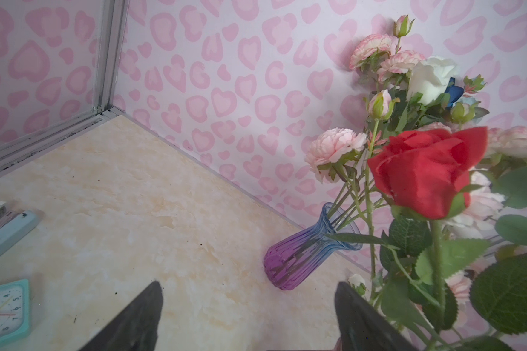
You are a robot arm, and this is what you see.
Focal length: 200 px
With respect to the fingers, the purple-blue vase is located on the right.
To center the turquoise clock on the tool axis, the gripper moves 28.1 cm to the left and 14.9 cm down.
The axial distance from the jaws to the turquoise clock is 9.1 cm.
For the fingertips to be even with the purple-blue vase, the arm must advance 27.1 cm.
